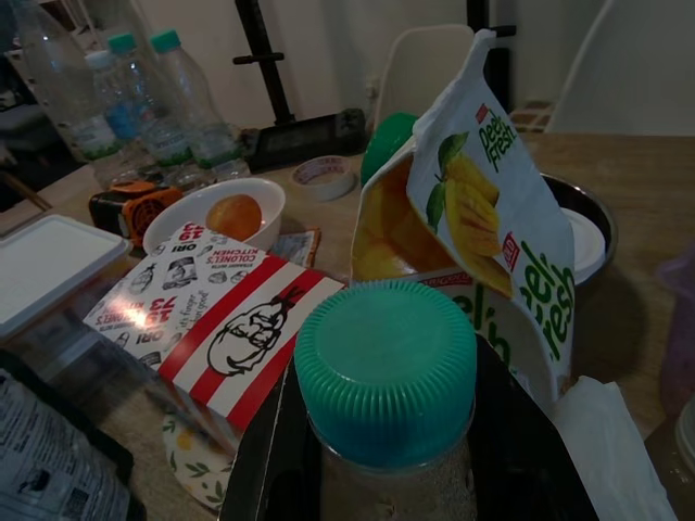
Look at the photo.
Prompt: Suppose a toy car drives from the bottle located at <215, 149> straight to the photo's right side. Does it have to cross the middle of the photo?
Response: yes

Prompt: Which way, rightward or leftward in the camera's view, must the bottle located at <215, 149> be slid to knock into the teal cap located at <384, 352>?
Response: rightward

Prompt: Of the statements the teal cap located at <384, 352> is nearer or the bottle located at <215, 149> is nearer, regarding closeness to the lens, which one is an error?
Response: the bottle is nearer

Prompt: Suppose one were moved onto the camera's line of sight to the other, both keeping their distances. Which of the teal cap located at <384, 352> or the bottle located at <215, 149> would do the blocking?
Response: the teal cap

